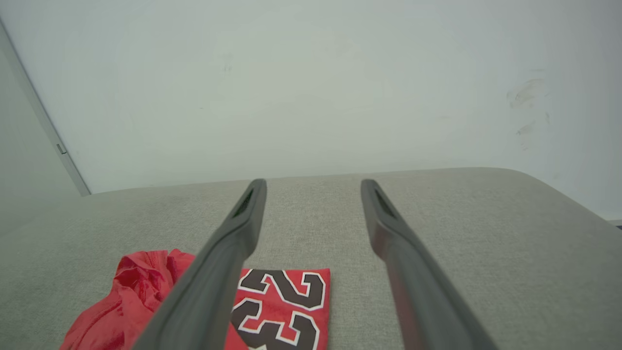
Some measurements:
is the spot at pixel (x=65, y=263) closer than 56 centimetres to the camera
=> yes
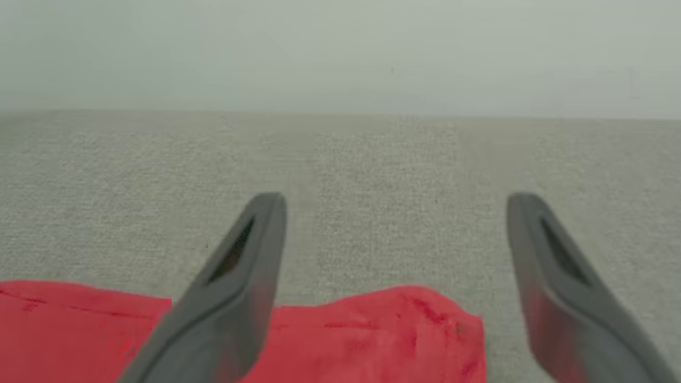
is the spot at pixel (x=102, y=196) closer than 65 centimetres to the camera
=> yes
